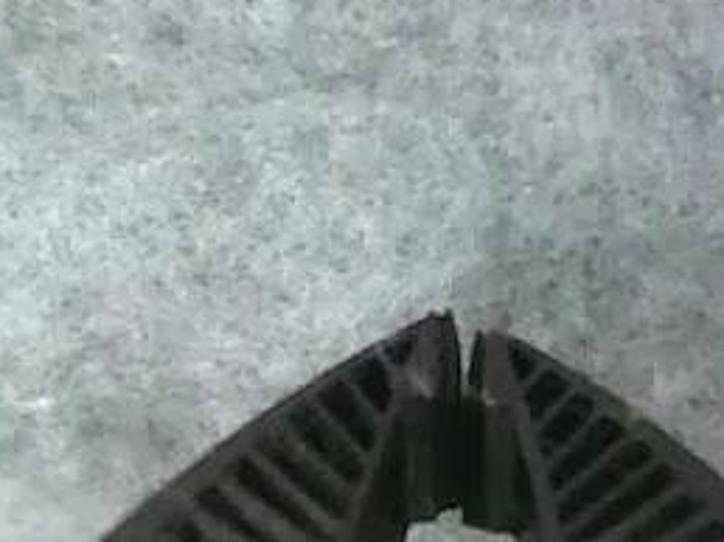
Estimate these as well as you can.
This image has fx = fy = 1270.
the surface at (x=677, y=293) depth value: 131 millimeters
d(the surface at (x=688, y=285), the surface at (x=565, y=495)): 37 millimeters
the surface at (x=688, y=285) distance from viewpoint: 131 millimeters
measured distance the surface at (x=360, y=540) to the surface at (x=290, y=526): 6 millimeters
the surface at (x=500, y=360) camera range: 119 millimeters
